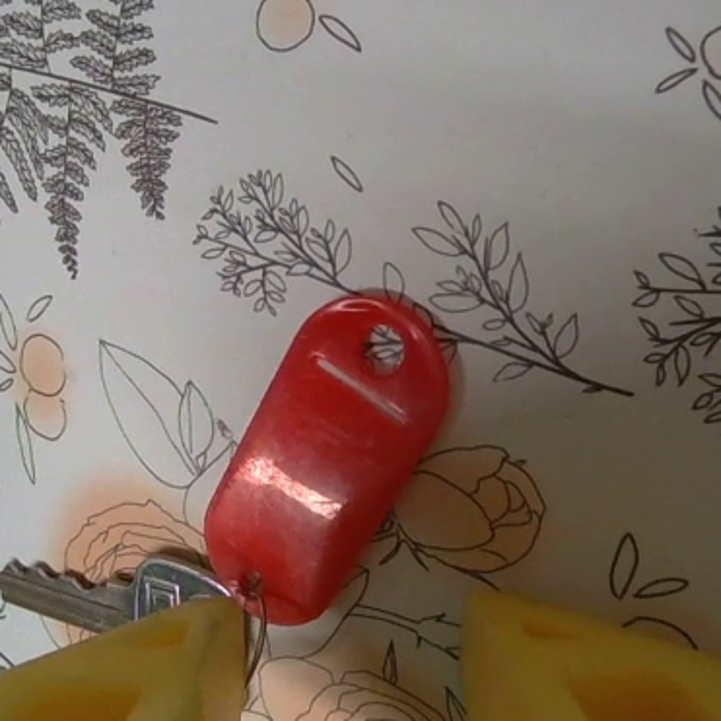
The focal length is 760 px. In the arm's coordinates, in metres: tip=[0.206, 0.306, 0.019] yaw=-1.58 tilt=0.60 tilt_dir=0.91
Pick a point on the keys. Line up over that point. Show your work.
Keys: pixel (329, 453)
Where the gripper would land: (379, 606)
Gap right in the picture ≈ -0.005 m
Gap up in the picture ≈ 0.021 m
Picture right, in the arm's axes = (cos(yaw), sin(yaw)) = (cos(-1.58), sin(-1.58)) = (-0.009, -1.000)
Picture up, in the arm's axes = (-sin(yaw), cos(yaw)) = (1.000, -0.009)
Move = gap right * picture right + gap up * picture up = -0.005 * (-0.009, -1.000) + 0.021 * (1.000, -0.009) = (0.021, 0.005) m
Goal = tip + move = (0.206, 0.306) + (0.021, 0.005) = (0.227, 0.311) m
Distance to move = sqrt(0.021^2 + 0.005^2) = 0.022 m
Lined up before moving (within 0.02 m)? 0.022 >= 0.02, so no
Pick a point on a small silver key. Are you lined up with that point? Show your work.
Small silver key: pixel (78, 595)
Where the gripper would land: (379, 606)
Gap right in the picture ≈ -0.055 m
Gap up in the picture ≈ -0.009 m
Picture right, in the arm's axes = (cos(yaw), sin(yaw)) = (cos(-1.58), sin(-1.58)) = (-0.009, -1.000)
Picture up, in the arm's axes = (-sin(yaw), cos(yaw)) = (1.000, -0.009)
Move = gap right * picture right + gap up * picture up = -0.055 * (-0.009, -1.000) + (-0.009) * (1.000, -0.009) = (-0.009, 0.055) m
Goal = tip + move = (0.206, 0.306) + (-0.009, 0.055) = (0.197, 0.361) m
Distance to move = sqrt((-0.009)^2 + 0.055^2) = 0.056 m
Lined up (within 0.02 m)? 0.056 >= 0.02, so no
